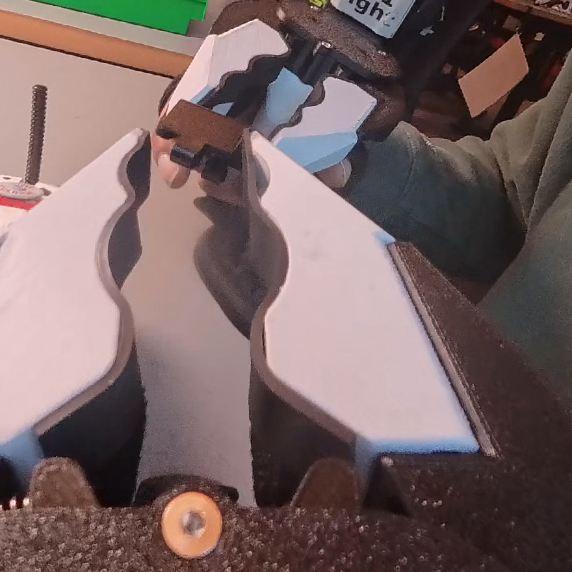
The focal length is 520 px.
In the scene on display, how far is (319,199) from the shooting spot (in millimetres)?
108

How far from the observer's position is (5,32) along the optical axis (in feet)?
1.784

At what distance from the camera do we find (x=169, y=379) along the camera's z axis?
0.284 m

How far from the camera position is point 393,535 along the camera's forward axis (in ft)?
0.194

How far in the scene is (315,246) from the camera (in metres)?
0.097

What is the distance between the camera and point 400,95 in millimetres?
251

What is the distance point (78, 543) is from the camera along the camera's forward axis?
5.4 cm

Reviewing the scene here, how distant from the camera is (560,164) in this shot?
340 millimetres
